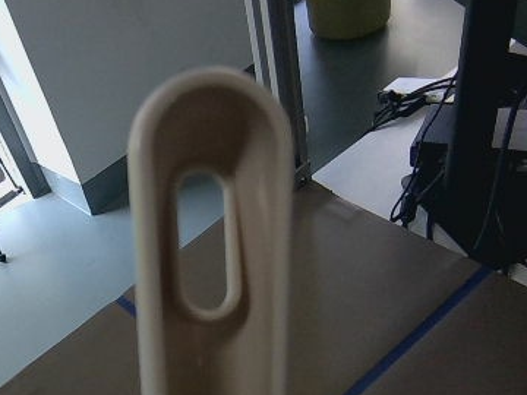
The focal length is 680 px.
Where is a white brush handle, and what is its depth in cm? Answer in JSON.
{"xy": [214, 362], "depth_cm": 15.3}
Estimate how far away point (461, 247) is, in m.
0.686
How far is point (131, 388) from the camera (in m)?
0.584
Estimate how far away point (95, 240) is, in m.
2.103
